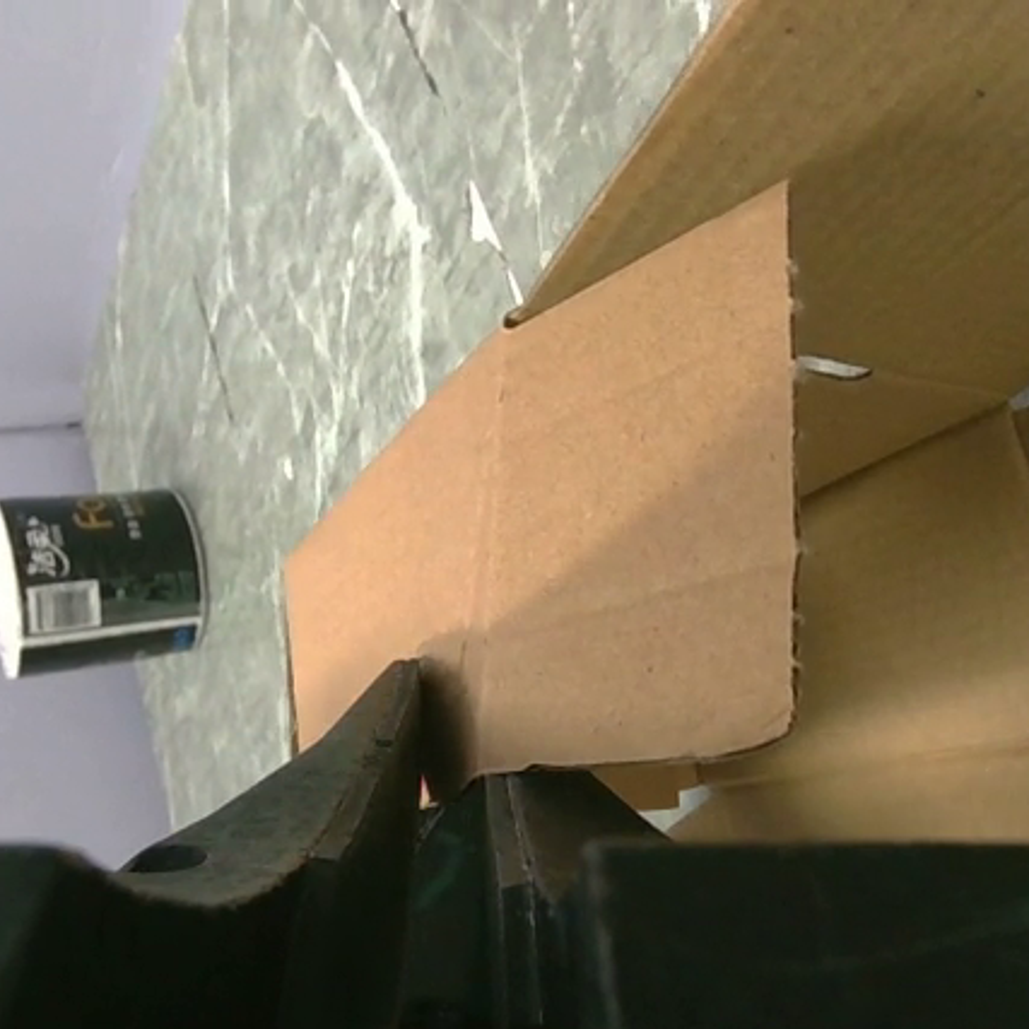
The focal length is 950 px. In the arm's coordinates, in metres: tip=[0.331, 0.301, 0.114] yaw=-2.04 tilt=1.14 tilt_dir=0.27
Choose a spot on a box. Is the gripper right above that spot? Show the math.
Box: at (663, 548)
Going straight down, the gripper lands at: (841, 622)
Error right in the picture: about 0.048 m, ignoring height (the point only appears left of the landing spot because of the viewpoint)
Error up in the picture: about 0.028 m
Picture right, in the arm's axes = (cos(yaw), sin(yaw)) = (cos(-2.04), sin(-2.04)) = (-0.452, -0.892)
Picture up, in the arm's axes = (-sin(yaw), cos(yaw)) = (0.892, -0.452)
Move = error right * picture right + error up * picture up = 0.048 * (-0.452, -0.892) + 0.028 * (0.892, -0.452) = (0.003, -0.055) m
Target = tip + move = (0.331, 0.301) + (0.003, -0.055) = (0.334, 0.246) m
Length of the move = sqrt(0.003^2 + (-0.055)^2) = 0.055 m
Lined up (within 0.02 m)? 0.055 >= 0.02, so no
